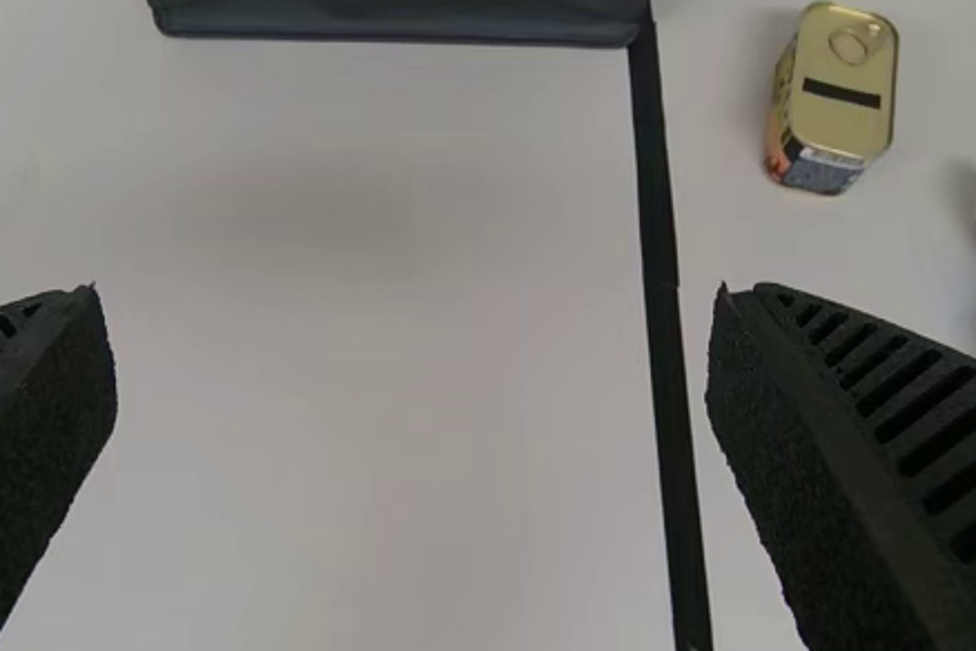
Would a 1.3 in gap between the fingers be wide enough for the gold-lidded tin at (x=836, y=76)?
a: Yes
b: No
b
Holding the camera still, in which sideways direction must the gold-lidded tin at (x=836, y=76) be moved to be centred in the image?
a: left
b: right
a
